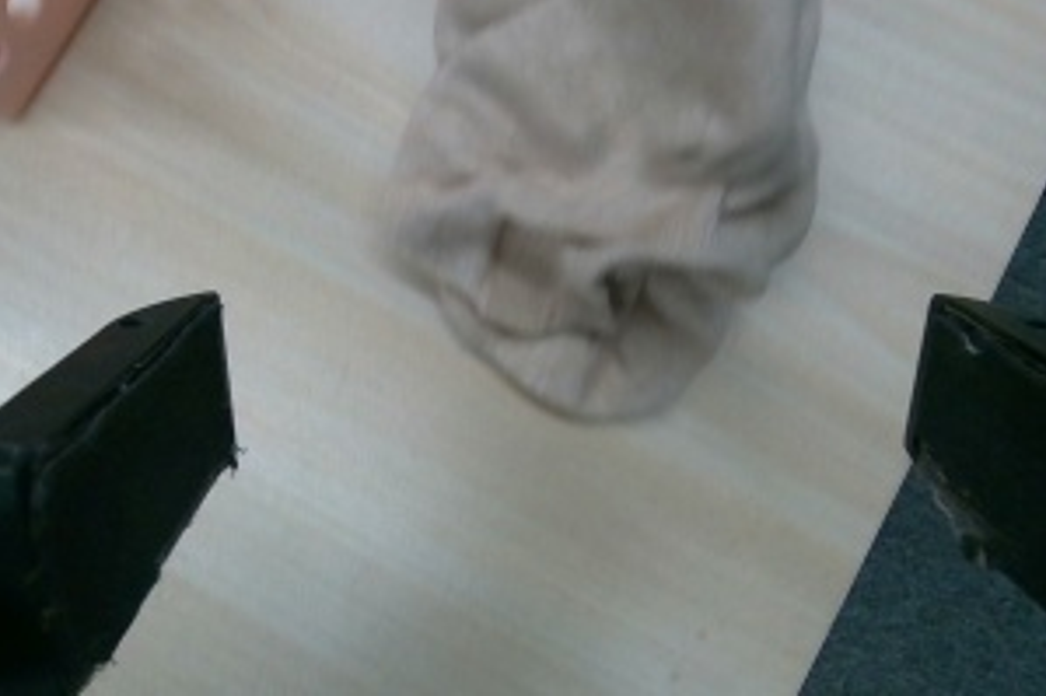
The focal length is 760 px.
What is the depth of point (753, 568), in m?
0.183
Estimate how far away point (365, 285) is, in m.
0.189
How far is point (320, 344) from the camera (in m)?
0.188
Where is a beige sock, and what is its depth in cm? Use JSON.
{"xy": [603, 190], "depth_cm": 19.0}
